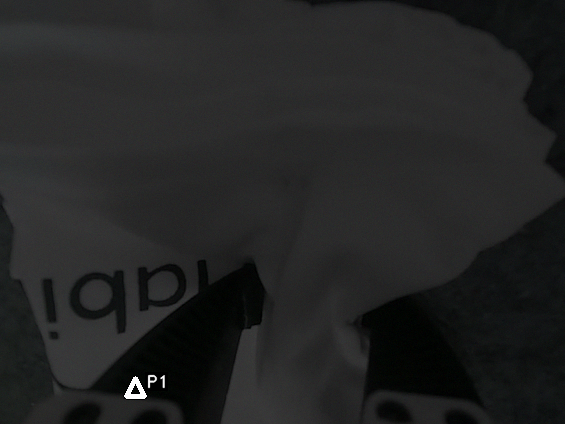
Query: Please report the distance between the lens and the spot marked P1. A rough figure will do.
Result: Approximately 4 in
